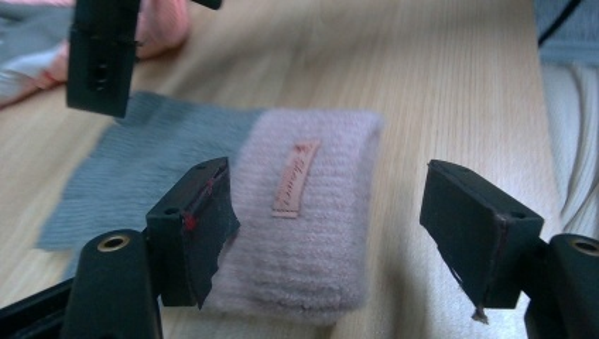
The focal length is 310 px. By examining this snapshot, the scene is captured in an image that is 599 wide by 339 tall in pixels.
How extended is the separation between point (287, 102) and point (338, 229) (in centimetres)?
9.6

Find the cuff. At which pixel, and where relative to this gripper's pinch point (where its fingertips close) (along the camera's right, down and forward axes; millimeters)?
[311,212], offset (-5, 7, -7)

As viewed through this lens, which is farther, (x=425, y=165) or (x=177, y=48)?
(x=177, y=48)

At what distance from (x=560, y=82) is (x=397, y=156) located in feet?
0.386

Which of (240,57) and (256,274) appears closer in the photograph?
(256,274)

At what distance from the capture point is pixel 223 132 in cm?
16.0

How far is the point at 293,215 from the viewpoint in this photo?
0.349 ft

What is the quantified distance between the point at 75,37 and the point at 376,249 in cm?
14.3

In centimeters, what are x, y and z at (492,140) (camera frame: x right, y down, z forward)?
(9.0, -1.4, 14.2)

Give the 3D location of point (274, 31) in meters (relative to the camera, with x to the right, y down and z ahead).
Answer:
(-0.018, -0.102, 0.225)

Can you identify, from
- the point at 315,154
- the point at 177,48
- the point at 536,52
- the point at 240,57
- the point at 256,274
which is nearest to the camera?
the point at 256,274

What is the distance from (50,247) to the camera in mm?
143

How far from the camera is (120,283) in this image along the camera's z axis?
5.5 centimetres

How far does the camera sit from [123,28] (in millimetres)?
116

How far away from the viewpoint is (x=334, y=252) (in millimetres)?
116

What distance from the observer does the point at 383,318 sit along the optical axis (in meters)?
0.110

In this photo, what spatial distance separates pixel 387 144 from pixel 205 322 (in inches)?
4.42

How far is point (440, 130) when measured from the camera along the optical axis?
0.150 metres
